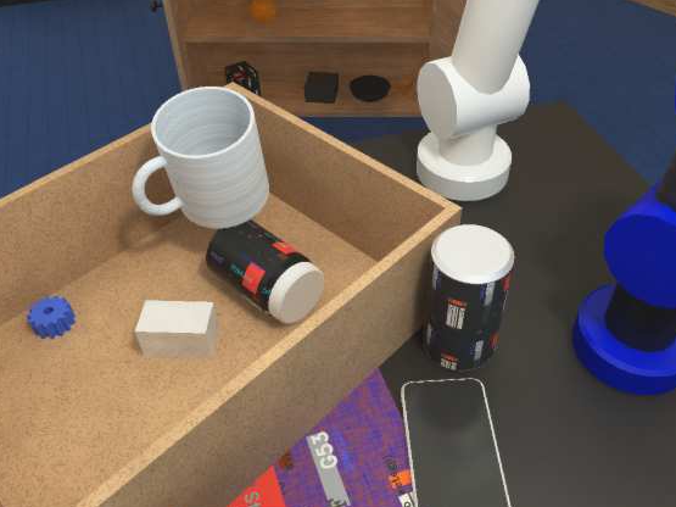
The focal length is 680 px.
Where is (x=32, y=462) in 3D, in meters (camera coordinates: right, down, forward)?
(-0.240, 0.164, 0.551)

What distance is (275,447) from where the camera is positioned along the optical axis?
1.751 ft

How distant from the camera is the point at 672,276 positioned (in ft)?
1.583

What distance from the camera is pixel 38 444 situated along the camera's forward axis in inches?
22.13

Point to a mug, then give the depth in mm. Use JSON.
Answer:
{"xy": [212, 177], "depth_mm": 587}

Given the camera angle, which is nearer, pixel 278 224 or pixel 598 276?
pixel 598 276

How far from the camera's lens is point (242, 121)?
2.083 feet

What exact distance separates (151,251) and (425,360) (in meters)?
0.307

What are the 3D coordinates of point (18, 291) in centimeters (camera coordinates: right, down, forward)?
(-29.5, 3.5, 64.7)

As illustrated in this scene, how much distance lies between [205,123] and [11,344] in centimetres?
26.7

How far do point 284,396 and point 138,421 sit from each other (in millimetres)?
148

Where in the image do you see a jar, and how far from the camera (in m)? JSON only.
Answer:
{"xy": [264, 271], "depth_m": 0.609}

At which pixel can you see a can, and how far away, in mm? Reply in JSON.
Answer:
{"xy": [465, 295], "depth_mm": 527}

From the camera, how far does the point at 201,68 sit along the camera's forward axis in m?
2.151

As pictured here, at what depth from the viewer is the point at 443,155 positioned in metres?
0.759

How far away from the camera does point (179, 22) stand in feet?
6.269

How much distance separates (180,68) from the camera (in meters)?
1.625

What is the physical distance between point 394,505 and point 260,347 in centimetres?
18.7

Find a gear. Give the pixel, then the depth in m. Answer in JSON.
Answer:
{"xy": [51, 317], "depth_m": 0.631}
